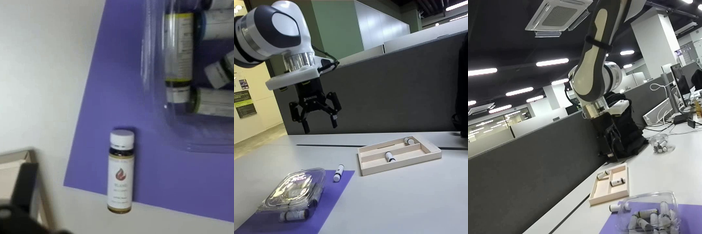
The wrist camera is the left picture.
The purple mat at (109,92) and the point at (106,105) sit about 1.2 cm from each other.
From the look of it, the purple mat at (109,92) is 36.0 cm from the camera.
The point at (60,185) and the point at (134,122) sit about 9.8 cm from each other.
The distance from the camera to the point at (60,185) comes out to 38.0 cm.
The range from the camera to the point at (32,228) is 10.4 cm.
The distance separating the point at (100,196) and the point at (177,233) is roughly 9.1 cm.
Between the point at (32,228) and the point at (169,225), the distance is 31.8 cm.
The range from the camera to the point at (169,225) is 40.1 cm.
